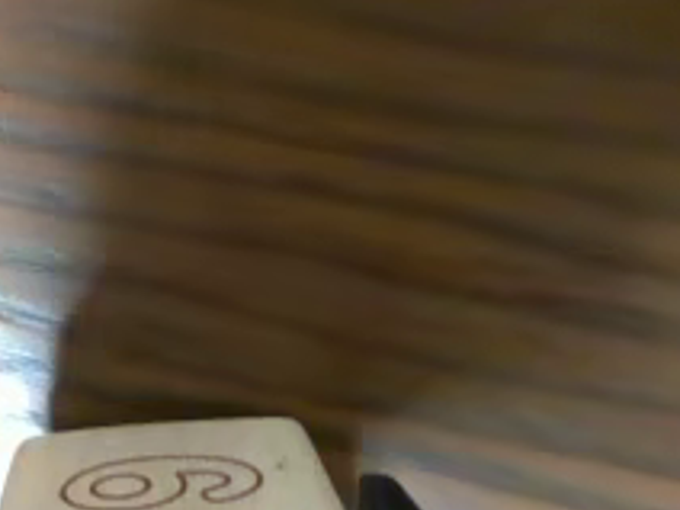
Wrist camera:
**Question:** What's the range from the camera to the surface at 315,495?
**Answer:** Approximately 9 centimetres.

**Question:** Guess how far the surface at 129,113 is from the lens.
**Answer:** Approximately 10 centimetres.

**Question:** Could you estimate how far the surface at 312,68 is from the camera?
**Answer:** Approximately 11 centimetres.

**Question:** What is the distance between the camera and the surface at 229,428?
**Answer:** Approximately 11 centimetres.

**Question:** Estimate the real-world distance between the surface at 264,299 and the surface at 643,360.
**Answer:** Approximately 4 centimetres.

